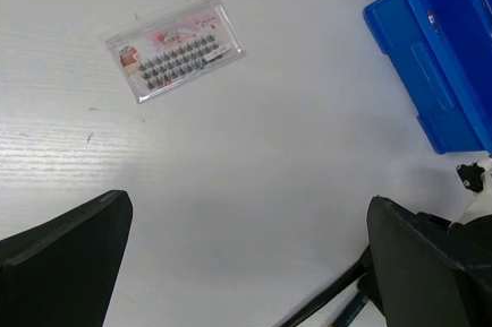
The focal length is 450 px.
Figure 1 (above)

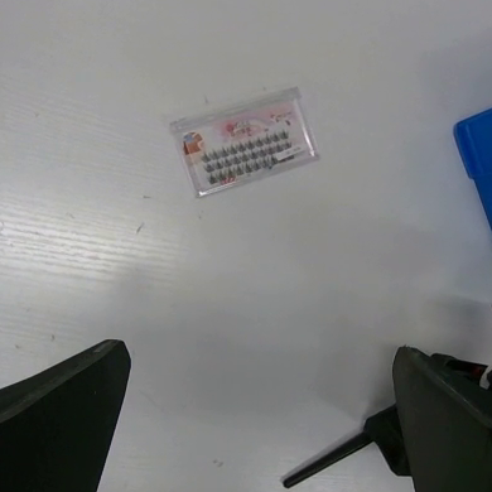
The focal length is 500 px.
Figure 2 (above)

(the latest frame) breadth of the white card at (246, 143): 65 mm.
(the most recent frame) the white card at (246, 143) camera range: 426 mm.
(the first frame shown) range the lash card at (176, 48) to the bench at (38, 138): 149 mm.
